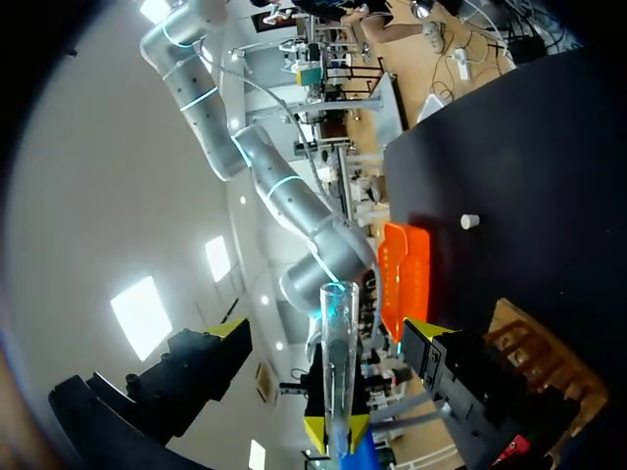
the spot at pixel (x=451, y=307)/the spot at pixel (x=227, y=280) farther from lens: spot at pixel (x=227, y=280)
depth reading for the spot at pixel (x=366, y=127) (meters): 2.97
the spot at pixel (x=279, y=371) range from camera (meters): 4.45
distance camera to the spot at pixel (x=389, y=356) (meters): 2.96
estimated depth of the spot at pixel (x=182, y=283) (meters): 1.98
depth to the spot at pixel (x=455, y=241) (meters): 0.32
